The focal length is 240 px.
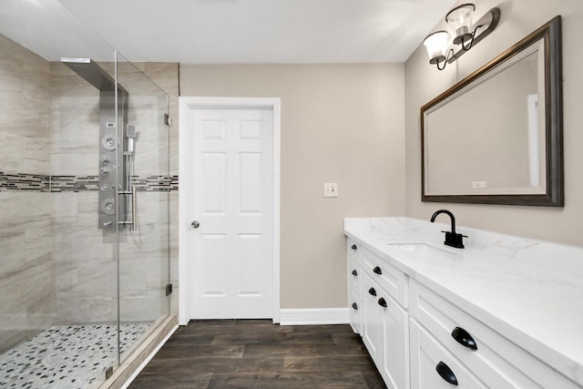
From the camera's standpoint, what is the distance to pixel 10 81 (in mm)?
1361

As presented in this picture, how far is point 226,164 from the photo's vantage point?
2.25m

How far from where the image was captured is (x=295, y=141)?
2184 mm

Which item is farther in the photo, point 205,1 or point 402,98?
point 402,98

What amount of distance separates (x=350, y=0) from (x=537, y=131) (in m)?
1.25

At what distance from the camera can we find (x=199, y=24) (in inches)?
67.0

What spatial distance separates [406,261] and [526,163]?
70 cm

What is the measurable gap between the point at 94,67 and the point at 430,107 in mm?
2400

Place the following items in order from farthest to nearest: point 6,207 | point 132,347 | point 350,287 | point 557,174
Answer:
point 350,287 → point 132,347 → point 6,207 → point 557,174

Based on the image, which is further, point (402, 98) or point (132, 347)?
point (402, 98)

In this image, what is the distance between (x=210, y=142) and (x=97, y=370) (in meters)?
1.77

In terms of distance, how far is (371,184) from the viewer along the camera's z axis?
2.21 m

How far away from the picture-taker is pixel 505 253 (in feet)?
3.91

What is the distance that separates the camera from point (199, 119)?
2.25 meters

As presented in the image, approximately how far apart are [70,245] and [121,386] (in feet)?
3.10

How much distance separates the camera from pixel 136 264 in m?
1.93

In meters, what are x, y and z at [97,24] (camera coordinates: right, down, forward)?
(-1.35, -1.18, 1.70)

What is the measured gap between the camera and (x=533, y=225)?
1089 mm

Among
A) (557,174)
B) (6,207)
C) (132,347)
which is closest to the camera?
(557,174)

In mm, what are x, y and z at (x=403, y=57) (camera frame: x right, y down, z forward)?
(981, -1202, 2148)

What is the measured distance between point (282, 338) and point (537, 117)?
2.06 metres

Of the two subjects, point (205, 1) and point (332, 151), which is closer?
point (205, 1)

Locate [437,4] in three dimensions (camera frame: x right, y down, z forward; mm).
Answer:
(936, -1219, 1564)
